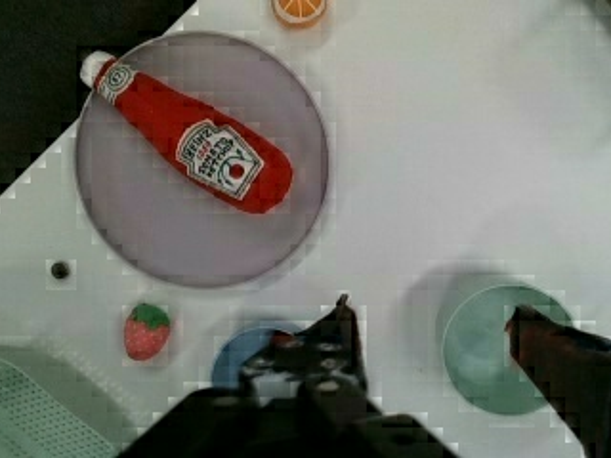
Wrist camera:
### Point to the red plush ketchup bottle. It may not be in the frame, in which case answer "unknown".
(189, 147)

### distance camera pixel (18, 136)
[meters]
1.31 m

